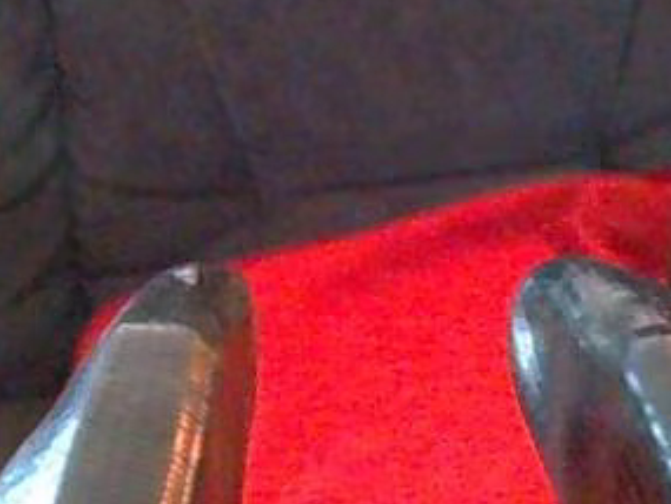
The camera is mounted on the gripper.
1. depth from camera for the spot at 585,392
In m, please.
0.080
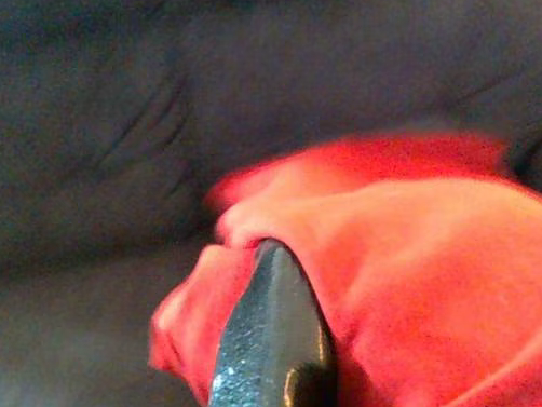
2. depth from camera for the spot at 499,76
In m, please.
0.535
